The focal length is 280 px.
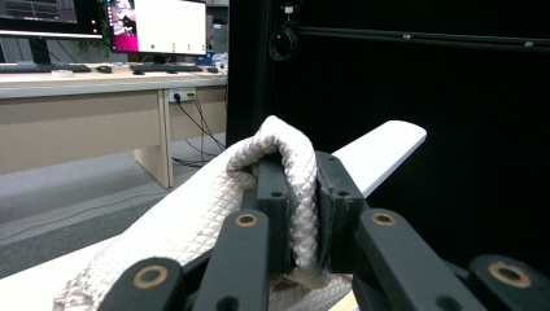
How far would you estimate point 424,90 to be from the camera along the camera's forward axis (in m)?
1.098

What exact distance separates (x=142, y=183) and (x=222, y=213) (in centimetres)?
202.8

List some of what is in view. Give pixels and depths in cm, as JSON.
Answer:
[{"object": "cloth", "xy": [196, 220], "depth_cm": 11.5}]

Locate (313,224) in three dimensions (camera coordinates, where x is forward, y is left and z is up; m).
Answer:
(0.086, -0.012, -0.021)

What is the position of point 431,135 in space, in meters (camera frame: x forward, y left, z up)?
(1.113, -0.623, 0.084)

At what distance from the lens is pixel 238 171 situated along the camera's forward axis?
0.123 m

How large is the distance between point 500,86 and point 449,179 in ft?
1.217

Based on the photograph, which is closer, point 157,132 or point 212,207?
point 212,207

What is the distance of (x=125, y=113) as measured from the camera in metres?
1.534

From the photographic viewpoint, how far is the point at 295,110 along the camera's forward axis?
61.80 inches

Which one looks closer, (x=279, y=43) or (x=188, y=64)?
(x=279, y=43)

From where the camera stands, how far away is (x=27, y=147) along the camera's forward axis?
130.2 centimetres

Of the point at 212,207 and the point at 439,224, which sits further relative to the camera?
the point at 439,224

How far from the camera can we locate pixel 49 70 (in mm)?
1428

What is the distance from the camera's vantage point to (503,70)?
0.926m

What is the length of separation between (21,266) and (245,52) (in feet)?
4.762

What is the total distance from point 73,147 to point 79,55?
3.253 m

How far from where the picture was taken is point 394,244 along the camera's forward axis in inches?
2.40
